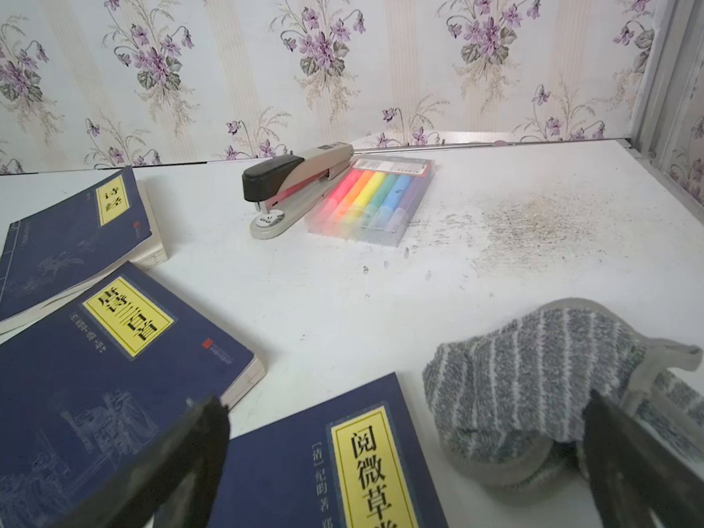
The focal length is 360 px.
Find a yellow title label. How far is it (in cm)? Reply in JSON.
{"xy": [375, 491], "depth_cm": 17.8}
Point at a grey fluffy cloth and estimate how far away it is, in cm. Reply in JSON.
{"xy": [509, 382], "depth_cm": 17.6}
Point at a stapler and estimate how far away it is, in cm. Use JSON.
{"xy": [286, 182], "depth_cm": 36.5}
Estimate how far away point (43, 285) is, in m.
0.32
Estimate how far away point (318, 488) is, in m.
0.18
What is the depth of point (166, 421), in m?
0.21
